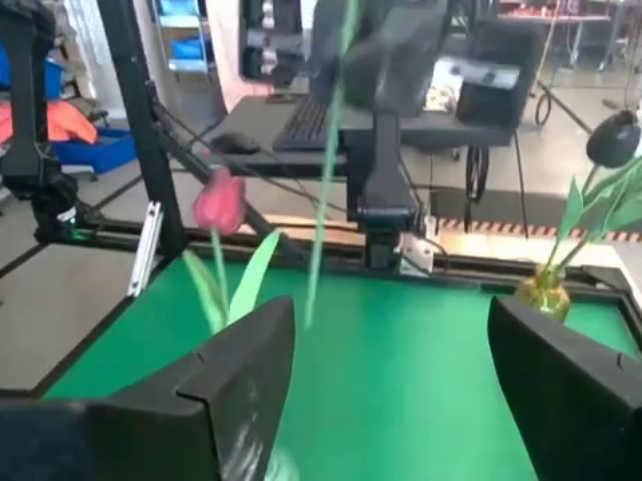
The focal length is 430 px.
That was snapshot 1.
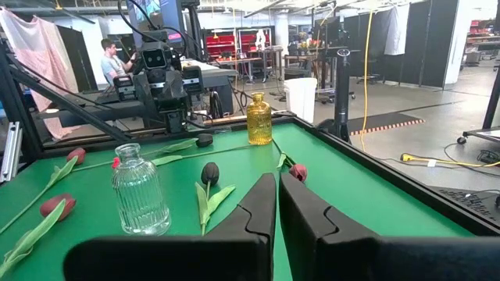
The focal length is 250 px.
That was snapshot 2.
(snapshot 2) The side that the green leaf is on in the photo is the left.
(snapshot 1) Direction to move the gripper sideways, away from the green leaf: left.
